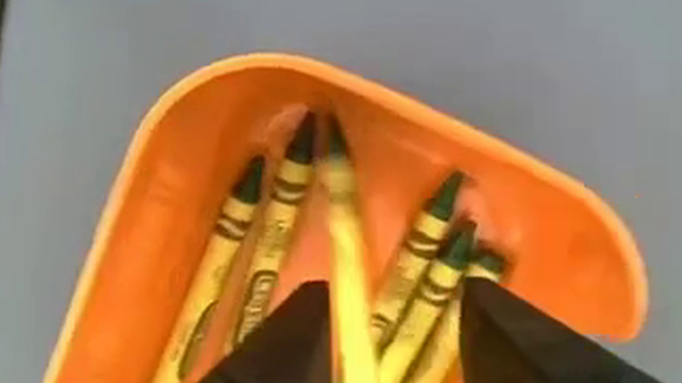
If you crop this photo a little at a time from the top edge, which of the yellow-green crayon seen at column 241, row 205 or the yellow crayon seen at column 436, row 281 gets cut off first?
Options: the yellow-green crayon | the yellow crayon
the yellow-green crayon

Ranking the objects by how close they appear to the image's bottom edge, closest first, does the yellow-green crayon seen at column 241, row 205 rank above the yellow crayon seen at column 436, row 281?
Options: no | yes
no

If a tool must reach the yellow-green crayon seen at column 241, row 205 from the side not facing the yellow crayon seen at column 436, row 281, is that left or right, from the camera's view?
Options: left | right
left

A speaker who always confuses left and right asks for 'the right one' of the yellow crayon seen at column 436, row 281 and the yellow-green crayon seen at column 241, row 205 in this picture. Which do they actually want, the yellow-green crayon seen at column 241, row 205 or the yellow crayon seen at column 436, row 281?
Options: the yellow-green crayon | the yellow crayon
the yellow-green crayon

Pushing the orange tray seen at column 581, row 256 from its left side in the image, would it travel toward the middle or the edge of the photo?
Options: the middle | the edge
the edge

